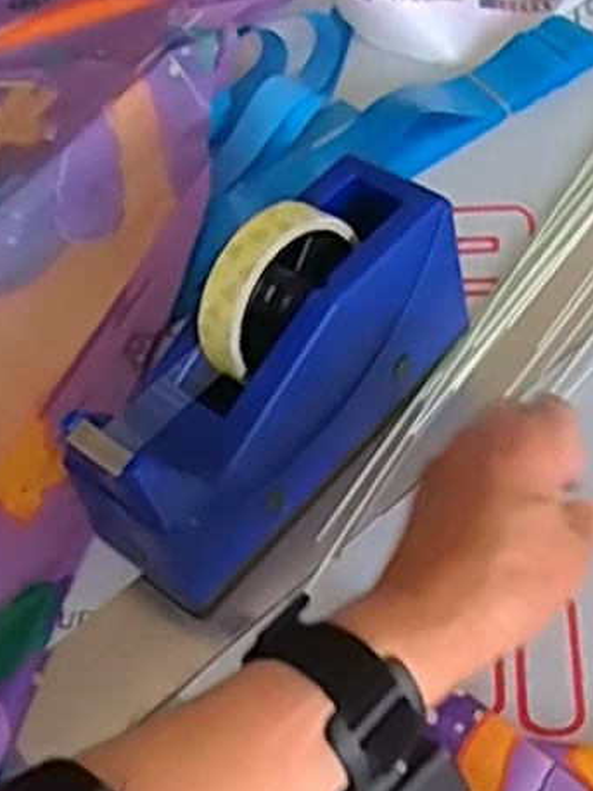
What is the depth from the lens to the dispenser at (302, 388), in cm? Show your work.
Edges: (451, 204), (109, 545)
Physical size across the view ~ 22.2 cm
Size in the image = sqrt((451 - 109)**2 + (545 - 204)**2) = 483 px
Focal length ~ 1100 px
Depth = focal length * physical size / size in the image = 1100 * 22.2 / 483 = 50.6 cm
